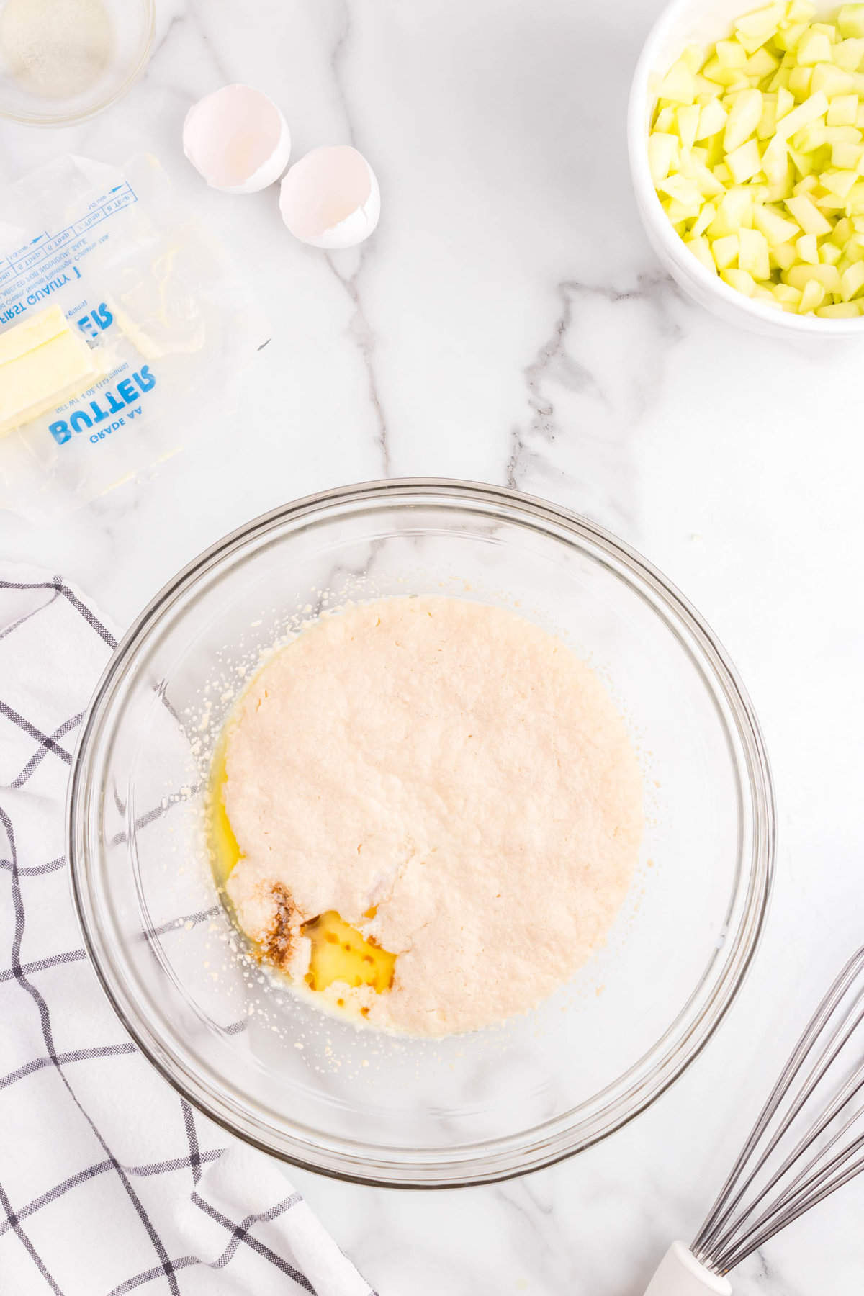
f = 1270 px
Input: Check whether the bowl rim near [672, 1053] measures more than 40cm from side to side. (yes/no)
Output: no
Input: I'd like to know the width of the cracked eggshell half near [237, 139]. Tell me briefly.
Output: In reality, the cracked eggshell half near [237, 139] is 4.4cm wide.
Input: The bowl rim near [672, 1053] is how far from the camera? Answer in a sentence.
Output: The distance from the camera to the bowl rim near [672, 1053] comes out to 48.7cm.
